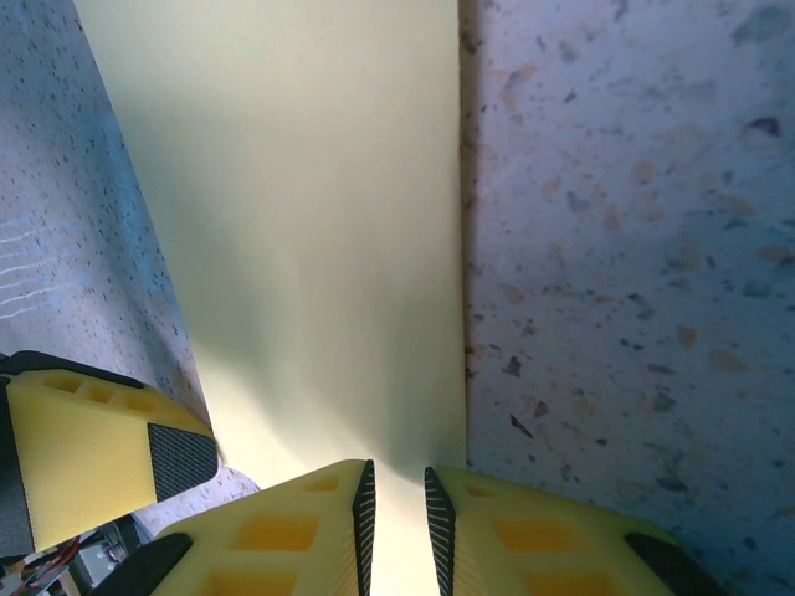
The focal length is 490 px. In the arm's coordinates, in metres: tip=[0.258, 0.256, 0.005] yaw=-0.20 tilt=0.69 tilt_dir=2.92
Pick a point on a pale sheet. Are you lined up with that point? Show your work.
Pale sheet: pixel (291, 124)
Spot straight below the gripper: (414, 475)
Offset right in the image ≈ -0.026 m
Offset up in the image ≈ 0.063 m
Image right, in the arm's axes = (cos(yaw), sin(yaw)) = (cos(-0.20), sin(-0.20)) = (0.980, -0.199)
Image up, in the arm's axes = (-sin(yaw), cos(yaw)) = (0.199, 0.980)
Move = offset right · image right + offset up · image up = -0.026 · (0.980, -0.199) + 0.063 · (0.199, 0.980) = (-0.013, 0.067) m
Target = tip + move = (0.258, 0.256) + (-0.013, 0.067) = (0.245, 0.323) m
Length of the move = √((-0.013)² + 0.067²) = 0.068 m
Lined up (within 0.02 m)? 0.068 ≥ 0.02, so no
